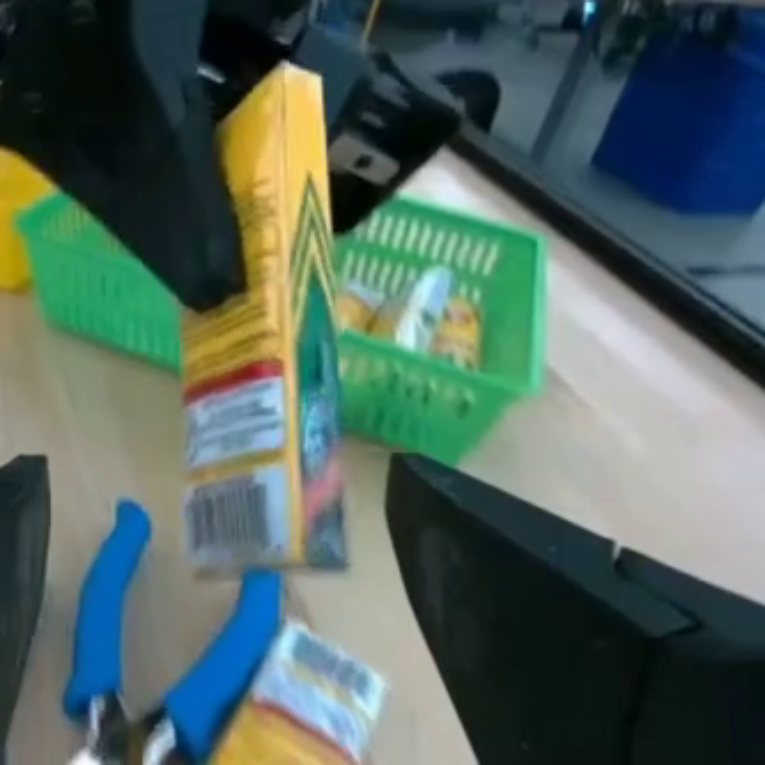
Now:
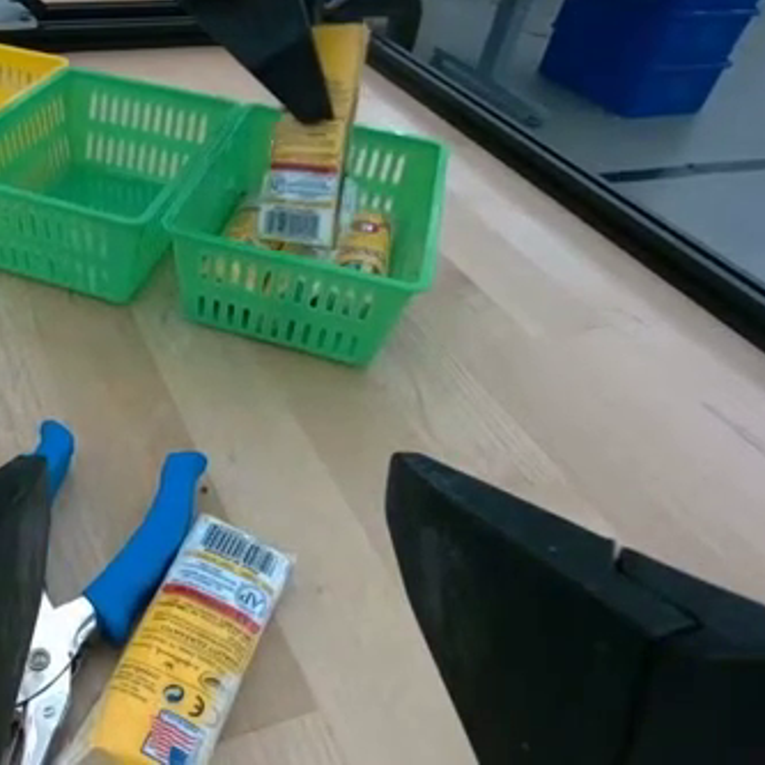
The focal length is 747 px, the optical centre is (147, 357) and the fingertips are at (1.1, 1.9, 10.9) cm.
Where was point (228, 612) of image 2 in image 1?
[321, 738]
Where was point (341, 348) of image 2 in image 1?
[433, 444]
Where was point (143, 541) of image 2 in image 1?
[226, 646]
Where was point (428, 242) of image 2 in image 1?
[534, 343]
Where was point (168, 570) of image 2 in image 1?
[253, 681]
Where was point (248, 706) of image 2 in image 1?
out of view
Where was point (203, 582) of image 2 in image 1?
[292, 700]
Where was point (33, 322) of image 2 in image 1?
[106, 390]
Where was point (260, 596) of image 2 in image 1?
[356, 723]
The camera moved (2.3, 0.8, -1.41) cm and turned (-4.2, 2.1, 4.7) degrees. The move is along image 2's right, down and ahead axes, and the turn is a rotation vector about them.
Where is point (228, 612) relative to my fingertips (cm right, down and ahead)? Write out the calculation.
Same point in image 1: (321, 738)
Lens distortion: small
Without the rotation = (321, 738) rotated by (4.2, -2.1, -4.7) degrees = (314, 655)
Parallax in x = 314 - 228 = 86 px
Pixels from centre = 314 - 147 = 167 px
Depth = (focal length × move right - pixels from centre × move ahead) / parallax = (747 × 2.3 - 167 × (-1.41)) / 86 = (1718.1 - (-235.47)) / 86 = 1953.57 / 86 = 22.7 cm
Right of the camera = (x - centre x) × depth / focal length = (228 - 147) × 22.7 / 747 = 2.5 cm
Down from the camera = (y - centre y) × depth / focal length = (612 - 357) × 22.7 / 747 = 7.7 cm
Offset = (right, down, depth) - fingertips = (2.5, 7.7, 22.7) - (1.1, 1.9, 10.9) = (1.4, 5.8, 11.8) cm
Between the fingers? no
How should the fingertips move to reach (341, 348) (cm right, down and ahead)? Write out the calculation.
Same point in image 1: (433, 444)
Lens distortion: small
Without the rotation = (433, 444) rotated by (4.2, -2.1, -4.7) degrees = (405, 366)
Parallax in x = 405 - 341 = 64 px
Pixels from centre = 405 - 147 = 258 px
Depth = (focal length × move right - pixels from centre × move ahead) / parallax = (747 × 2.3 - 258 × (-1.41)) / 64 = (1718.1 - (-363.78)) / 64 = 2081.88 / 64 = 32.5 cm
Right of the camera = (x - centre x) × depth / focal length = (341 - 147) × 32.5 / 747 = 8.4 cm
Down from the camera = (y - centre y) × depth / focal length = (348 - 357) × 32.5 / 747 = -0.4 cm
Offset = (right, down, depth) - fingertips = (8.4, -0.4, 32.5) - (1.1, 1.9, 10.9) = (7.3, -2.3, 21.6) cm
Between the fingers? no
